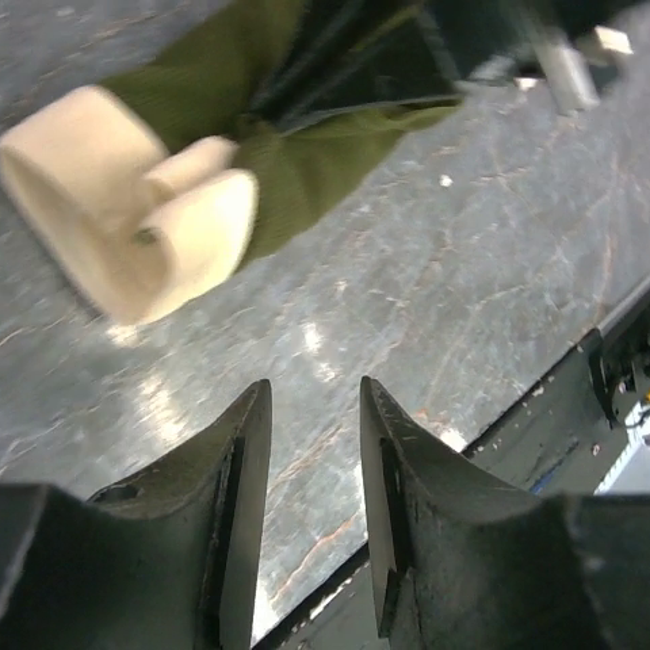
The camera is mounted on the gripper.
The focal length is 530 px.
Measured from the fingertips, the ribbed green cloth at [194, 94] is 0.117 m away.
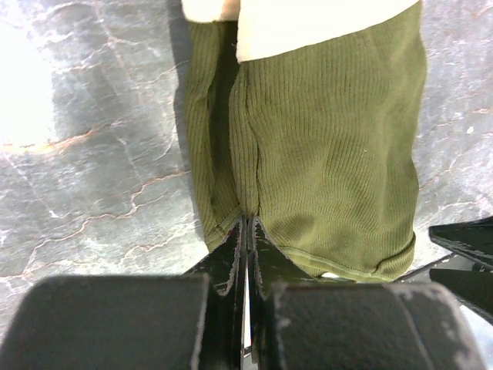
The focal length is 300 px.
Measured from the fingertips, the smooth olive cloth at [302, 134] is 0.055 m away.
